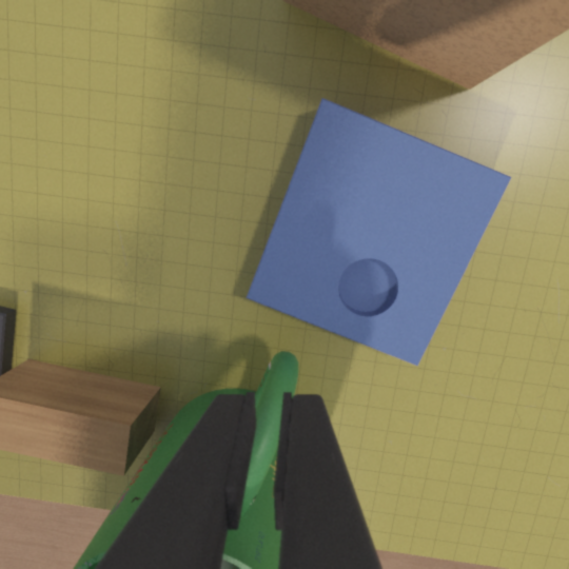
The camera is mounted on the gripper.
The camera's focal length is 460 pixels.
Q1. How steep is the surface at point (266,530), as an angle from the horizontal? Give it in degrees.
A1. 90 deg

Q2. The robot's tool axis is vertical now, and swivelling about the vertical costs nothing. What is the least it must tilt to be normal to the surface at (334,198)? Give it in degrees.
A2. 0 deg

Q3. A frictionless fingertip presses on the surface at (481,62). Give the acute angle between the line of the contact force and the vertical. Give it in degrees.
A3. 90 deg

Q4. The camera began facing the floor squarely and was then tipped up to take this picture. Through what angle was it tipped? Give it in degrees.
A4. 14 deg

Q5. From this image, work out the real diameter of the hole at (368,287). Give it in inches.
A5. 0.9 inches

